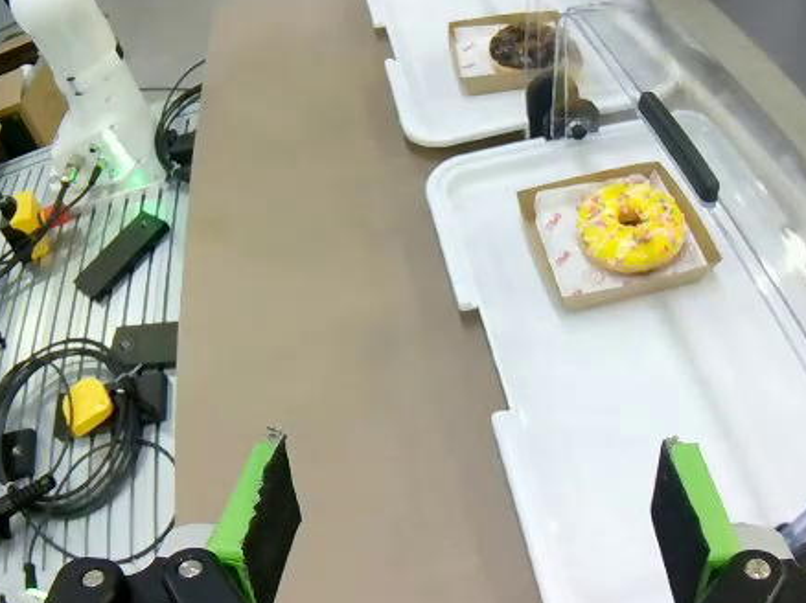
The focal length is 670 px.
Would the NumPy slice img[:, :img.shape[1] // 2] include the cardboard box at (661, 280)? no
Moving the yellow donut at (633, 230) the greatest distance sideways to touch a side border, which border, left or right, would it touch? left
Which way, left or right, should you tell someone standing in front of the camera and facing it to turn so the yellow donut at (633, 230) is straight ahead? left
